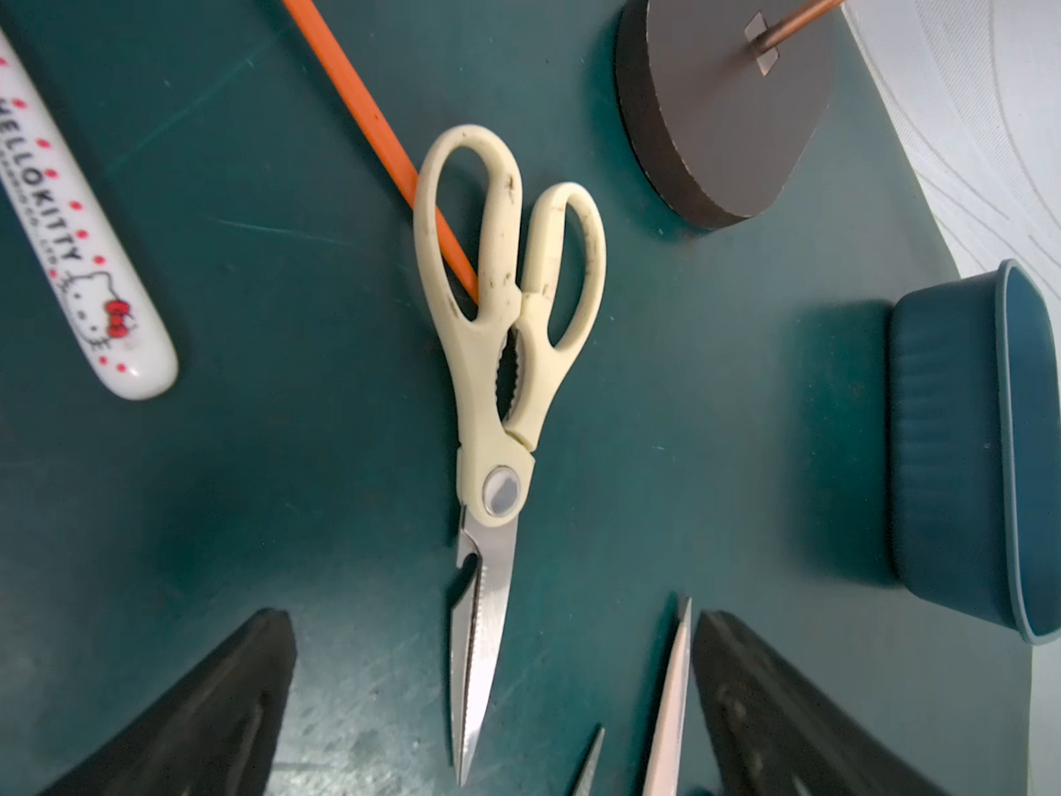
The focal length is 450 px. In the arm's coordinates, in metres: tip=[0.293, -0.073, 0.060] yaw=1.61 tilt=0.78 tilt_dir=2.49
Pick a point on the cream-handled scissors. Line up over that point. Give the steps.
Cream-handled scissors: at (499, 443)
Where the gripper would land: (409, 576)
Offset right in the image ≈ 0.026 m
Offset up in the image ≈ 0.038 m
Image right, in the arm's axes = (cos(yaw), sin(yaw)) = (cos(1.61), sin(1.61)) = (-0.039, 0.999)
Image up, in the arm's axes = (-sin(yaw), cos(yaw)) = (-0.999, -0.039)
Move = offset right · image right + offset up · image up = 0.026 · (-0.039, 0.999) + 0.038 · (-0.999, -0.039) = (-0.039, 0.024) m
Target = tip + move = (0.293, -0.073) + (-0.039, 0.024) = (0.254, -0.049) m
Distance to move = √((-0.039)² + 0.024²) = 0.046 m
Lined up before the move (within 0.02 m)? 0.046 ≥ 0.02, so no
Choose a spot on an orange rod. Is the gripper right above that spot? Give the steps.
Orange rod: at (323, 42)
Where the gripper would land: (409, 576)
Offset right in the image ≈ -0.031 m
Offset up in the image ≈ 0.145 m
Image right, in the arm's axes = (cos(yaw), sin(yaw)) = (cos(1.61), sin(1.61)) = (-0.039, 0.999)
Image up, in the arm's axes = (-sin(yaw), cos(yaw)) = (-0.999, -0.039)
Move = offset right · image right + offset up · image up = -0.031 · (-0.039, 0.999) + 0.145 · (-0.999, -0.039) = (-0.144, -0.037) m
Target = tip + move = (0.293, -0.073) + (-0.144, -0.037) = (0.149, -0.110) m
Distance to move = √((-0.144)² + (-0.037)²) = 0.149 m
Lined up (within 0.02 m)? 0.149 ≥ 0.02, so no
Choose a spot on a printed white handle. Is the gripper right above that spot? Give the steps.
Printed white handle: at (88, 269)
Where the gripper would land: (409, 576)
Offset right in the image ≈ -0.077 m
Offset up in the image ≈ 0.073 m
Image right, in the arm's axes = (cos(yaw), sin(yaw)) = (cos(1.61), sin(1.61)) = (-0.039, 0.999)
Image up, in the arm's axes = (-sin(yaw), cos(yaw)) = (-0.999, -0.039)
Move = offset right · image right + offset up · image up = -0.077 · (-0.039, 0.999) + 0.073 · (-0.999, -0.039) = (-0.070, -0.080) m
Target = tip + move = (0.293, -0.073) + (-0.070, -0.080) = (0.223, -0.153) m
Distance to move = √((-0.070)² + (-0.080)²) = 0.106 m
Lined up (within 0.02 m)? 0.106 ≥ 0.02, so no
